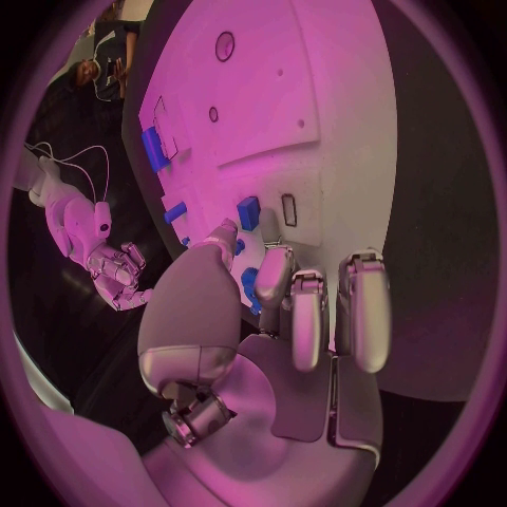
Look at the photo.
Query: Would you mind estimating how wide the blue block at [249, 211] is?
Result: 2.0 centimetres.
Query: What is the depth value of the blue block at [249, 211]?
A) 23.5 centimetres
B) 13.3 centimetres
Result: B
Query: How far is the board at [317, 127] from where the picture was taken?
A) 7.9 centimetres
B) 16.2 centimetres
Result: A
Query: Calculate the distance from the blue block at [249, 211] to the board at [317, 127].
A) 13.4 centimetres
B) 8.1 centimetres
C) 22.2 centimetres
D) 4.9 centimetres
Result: B
